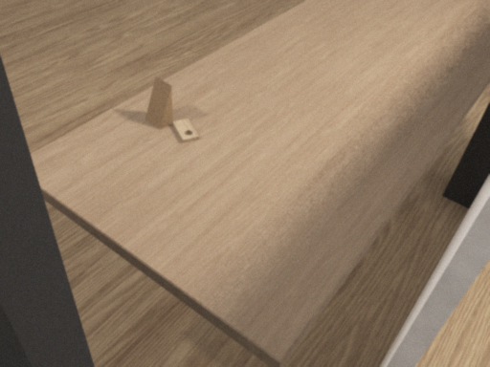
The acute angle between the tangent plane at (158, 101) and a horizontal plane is 69 deg.
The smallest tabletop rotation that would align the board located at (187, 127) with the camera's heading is 29 deg.
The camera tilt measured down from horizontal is 44 deg.
